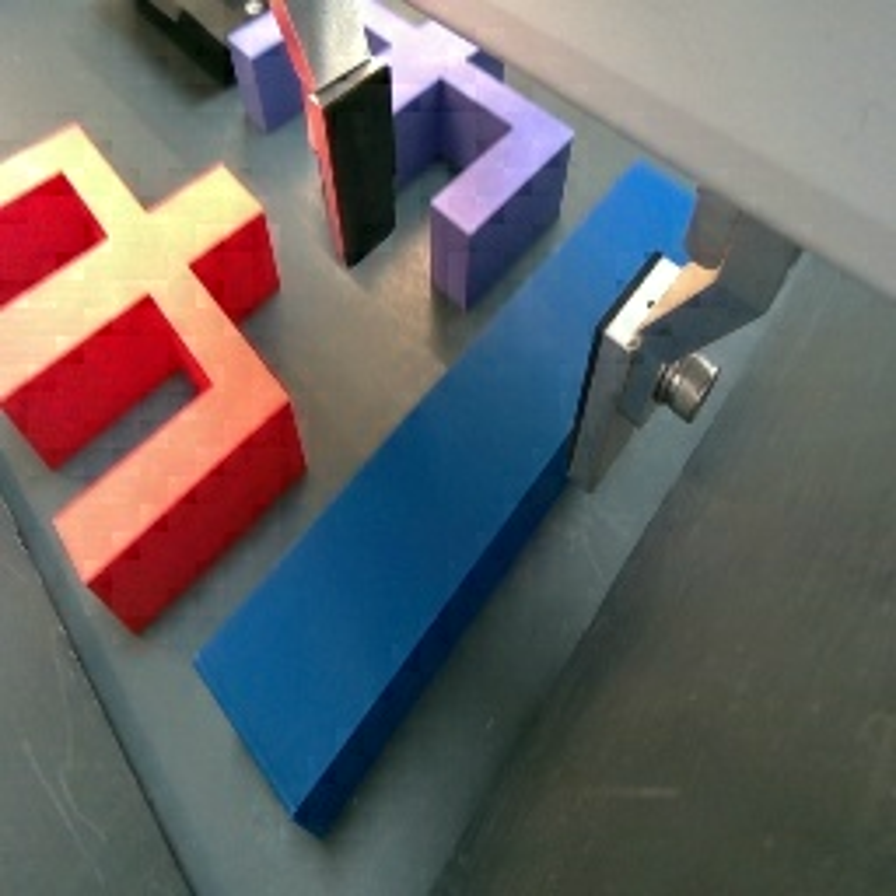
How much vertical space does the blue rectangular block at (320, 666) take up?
3.7 cm.
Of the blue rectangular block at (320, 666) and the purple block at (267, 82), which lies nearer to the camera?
The blue rectangular block.
